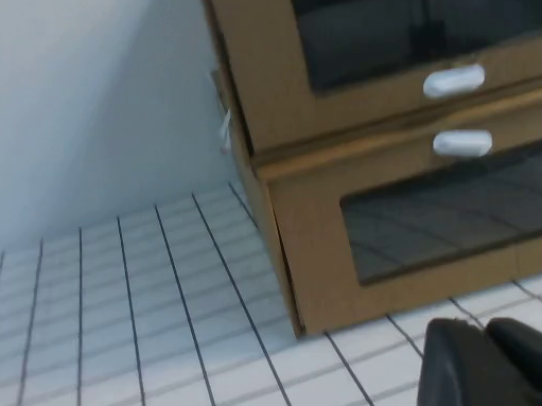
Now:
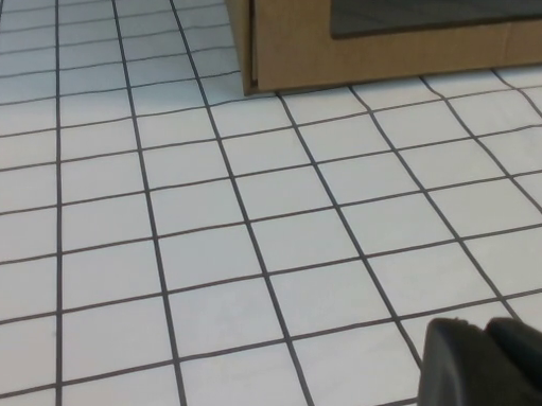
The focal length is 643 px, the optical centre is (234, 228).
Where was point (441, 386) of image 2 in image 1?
on the gripper
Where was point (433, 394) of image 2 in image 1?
on the gripper
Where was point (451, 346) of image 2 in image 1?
on the gripper
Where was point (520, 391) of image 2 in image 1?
on the gripper
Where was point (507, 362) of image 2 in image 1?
on the gripper
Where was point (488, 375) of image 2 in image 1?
on the gripper
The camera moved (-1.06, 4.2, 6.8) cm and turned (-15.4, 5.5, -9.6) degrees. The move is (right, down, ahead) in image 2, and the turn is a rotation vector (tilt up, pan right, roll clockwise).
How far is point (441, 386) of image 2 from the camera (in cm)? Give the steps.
Same point in image 1: it moves with the camera, so can't triangulate
Depth: about 10.3 cm
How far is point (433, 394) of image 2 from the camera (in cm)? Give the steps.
Same point in image 1: it moves with the camera, so can't triangulate
Depth: about 10.9 cm
